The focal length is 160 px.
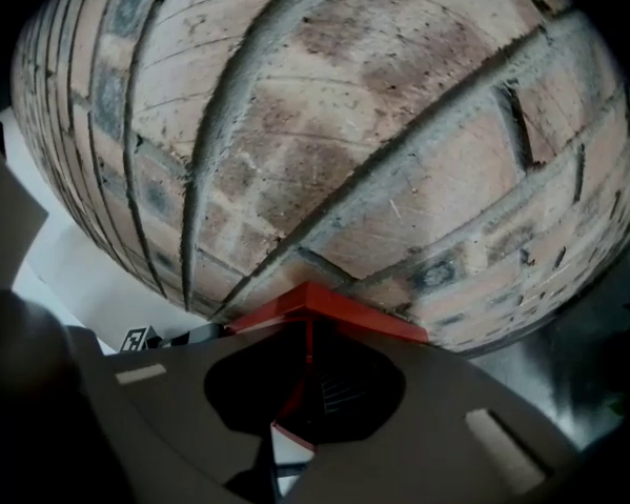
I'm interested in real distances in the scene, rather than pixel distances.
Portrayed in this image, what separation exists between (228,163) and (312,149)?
1.48 inches

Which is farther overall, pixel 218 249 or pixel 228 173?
pixel 218 249

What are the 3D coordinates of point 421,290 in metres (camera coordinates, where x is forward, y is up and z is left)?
(0.113, -0.032, -0.085)

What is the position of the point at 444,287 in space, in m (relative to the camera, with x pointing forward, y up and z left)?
(0.107, -0.030, -0.104)

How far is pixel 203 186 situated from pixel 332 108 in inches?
2.79

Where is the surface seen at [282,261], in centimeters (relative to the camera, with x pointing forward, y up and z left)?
(10.7, -0.7, 2.2)

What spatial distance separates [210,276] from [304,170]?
14.5 centimetres

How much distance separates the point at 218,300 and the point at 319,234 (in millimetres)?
195

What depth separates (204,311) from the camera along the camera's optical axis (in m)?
0.279

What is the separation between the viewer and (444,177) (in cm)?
5.0

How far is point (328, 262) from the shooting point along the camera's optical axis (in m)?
0.101

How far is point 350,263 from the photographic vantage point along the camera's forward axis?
0.322 feet

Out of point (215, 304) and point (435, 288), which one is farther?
point (215, 304)

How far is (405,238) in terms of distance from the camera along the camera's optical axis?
0.077 m

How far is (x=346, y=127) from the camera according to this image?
0.147 feet

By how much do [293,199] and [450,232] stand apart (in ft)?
0.270

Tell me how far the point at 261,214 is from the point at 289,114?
48 mm

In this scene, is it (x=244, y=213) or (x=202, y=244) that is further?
(x=202, y=244)

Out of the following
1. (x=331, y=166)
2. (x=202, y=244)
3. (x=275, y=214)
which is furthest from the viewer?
(x=202, y=244)

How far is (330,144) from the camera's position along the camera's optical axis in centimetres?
5.0

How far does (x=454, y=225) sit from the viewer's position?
6.6 centimetres

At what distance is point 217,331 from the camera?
0.210m

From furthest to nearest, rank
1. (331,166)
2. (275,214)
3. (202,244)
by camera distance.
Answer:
(202,244), (275,214), (331,166)
